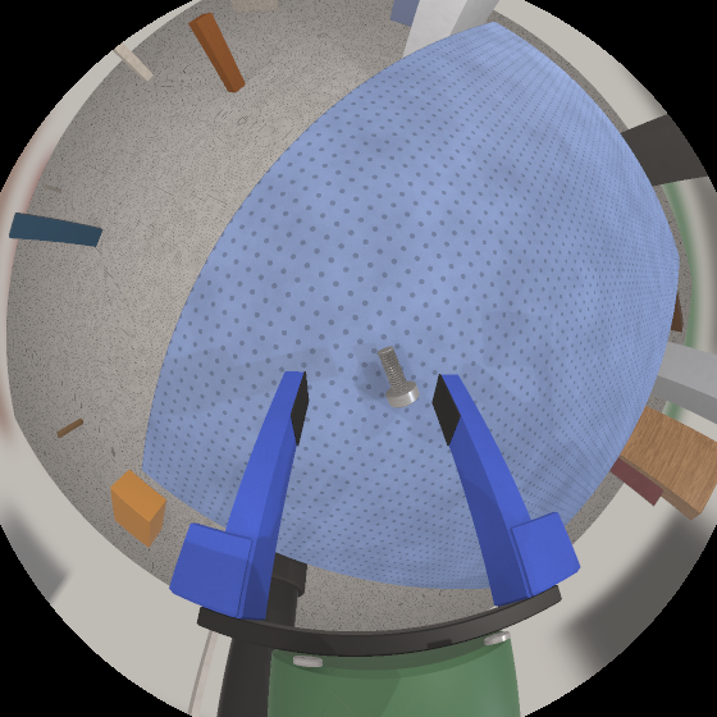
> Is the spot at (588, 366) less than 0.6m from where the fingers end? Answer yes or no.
Yes
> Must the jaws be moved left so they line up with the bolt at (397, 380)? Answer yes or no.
No
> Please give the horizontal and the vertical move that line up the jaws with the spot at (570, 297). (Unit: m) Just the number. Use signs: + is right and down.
[0.203, -0.041]
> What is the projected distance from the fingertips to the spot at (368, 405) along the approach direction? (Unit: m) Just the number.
0.041
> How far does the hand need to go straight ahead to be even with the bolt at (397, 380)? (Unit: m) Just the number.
0.033
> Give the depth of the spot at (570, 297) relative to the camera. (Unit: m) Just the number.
0.174
